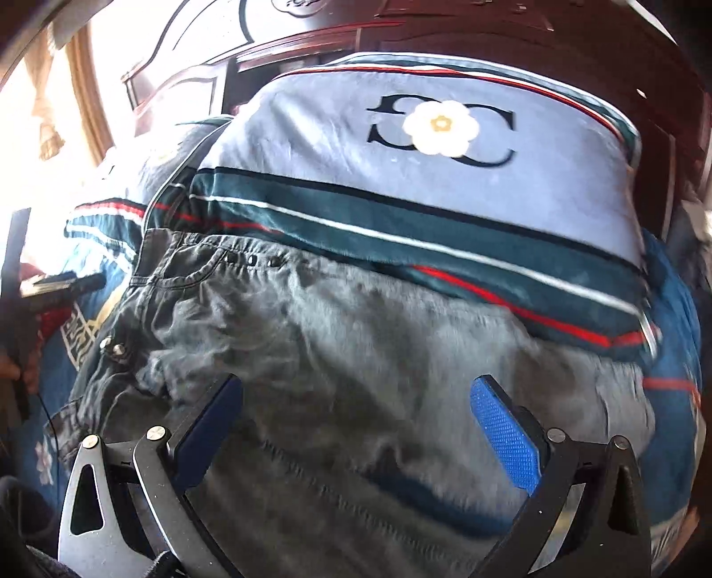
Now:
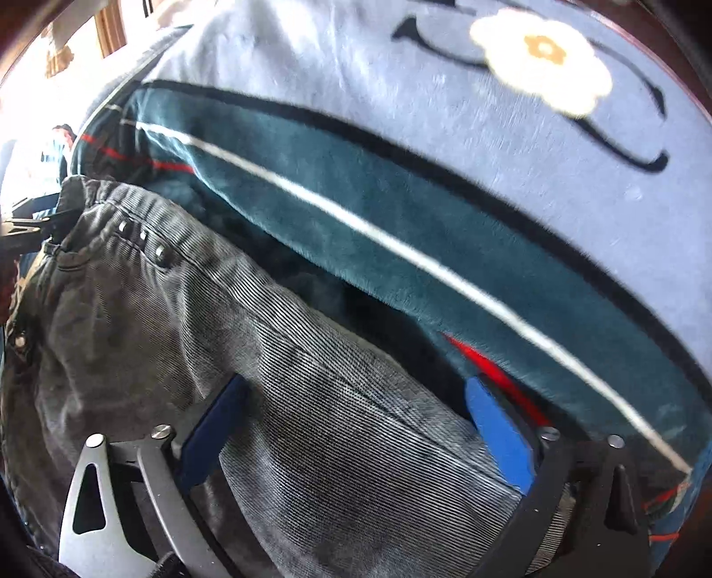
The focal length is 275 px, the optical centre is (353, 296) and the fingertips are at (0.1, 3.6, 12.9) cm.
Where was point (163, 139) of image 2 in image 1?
[237, 206]
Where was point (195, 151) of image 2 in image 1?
[271, 211]
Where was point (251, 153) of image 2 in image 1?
[307, 210]
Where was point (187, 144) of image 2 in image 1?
[264, 207]
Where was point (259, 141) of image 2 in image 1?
[311, 203]
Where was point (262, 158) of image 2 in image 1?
[315, 212]
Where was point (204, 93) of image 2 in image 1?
[263, 177]
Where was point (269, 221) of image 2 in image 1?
[326, 243]
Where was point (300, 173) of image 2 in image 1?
[338, 216]
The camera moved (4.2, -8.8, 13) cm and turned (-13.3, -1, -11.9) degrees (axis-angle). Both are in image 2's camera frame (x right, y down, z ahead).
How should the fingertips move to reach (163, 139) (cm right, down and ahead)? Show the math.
In image 1: (237, 206)
Lens distortion: too large to triangulate
Estimated depth ≈ 15.1 cm
Right of the camera ≈ -15.2 cm
Down from the camera ≈ -12.5 cm
From the fingertips = (right, down, depth) − fingertips = (-15.2, -12.5, 15.1) − (0.1, 3.6, 12.9) = (-15.3, -16.1, 2.2) cm
Would the fingertips close on that exact spot? no
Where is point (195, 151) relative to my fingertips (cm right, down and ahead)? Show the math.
In image 1: (271, 211)
Lens distortion: too large to triangulate
Estimated depth ≈ 14.4 cm
Right of the camera ≈ -10.7 cm
Down from the camera ≈ -9.9 cm
From the fingertips = (right, down, depth) − fingertips = (-10.7, -9.9, 14.4) − (0.1, 3.6, 12.9) = (-10.8, -13.5, 1.5) cm
Would the fingertips close on that exact spot? no
